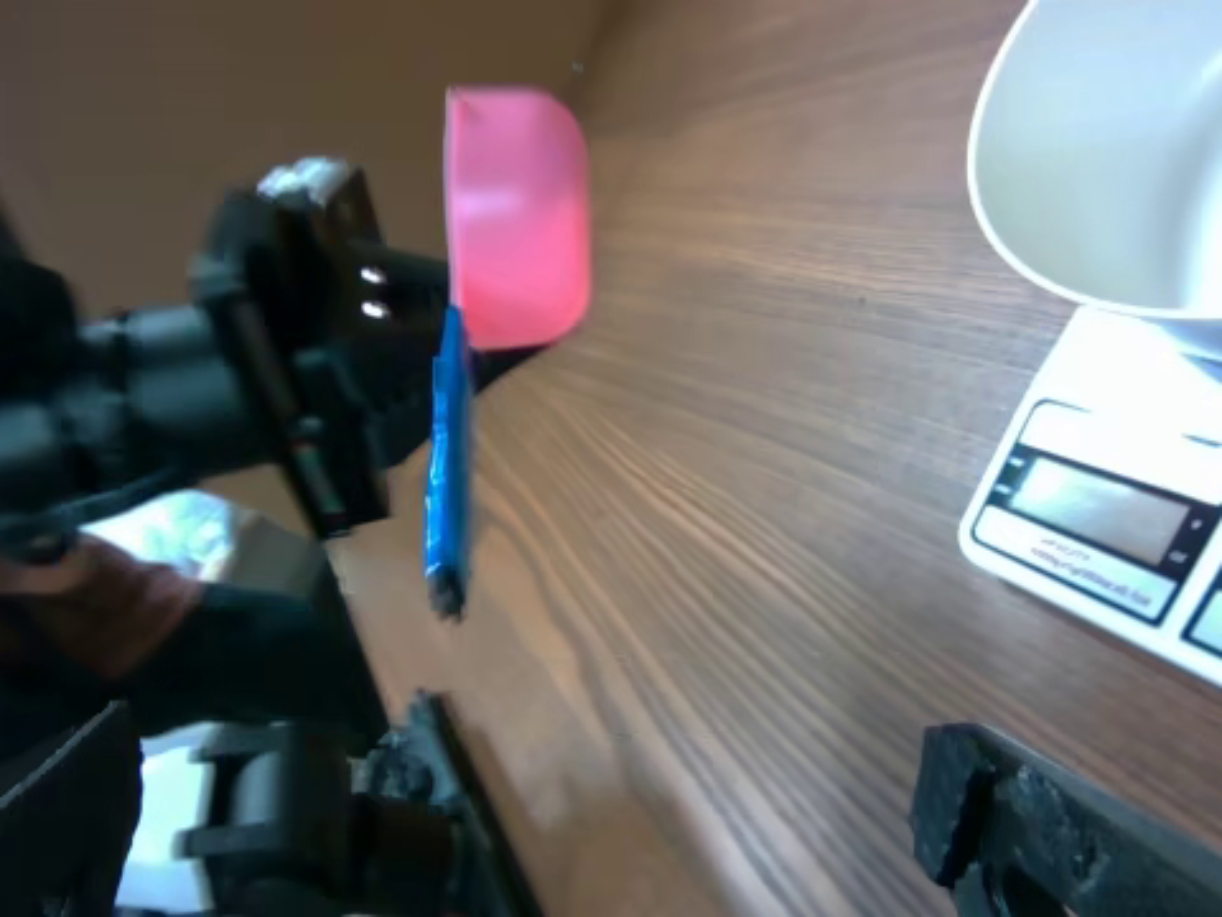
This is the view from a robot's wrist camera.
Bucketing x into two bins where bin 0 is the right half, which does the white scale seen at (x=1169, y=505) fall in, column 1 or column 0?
Column 0.
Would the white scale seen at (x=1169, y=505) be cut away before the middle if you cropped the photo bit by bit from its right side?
Yes.
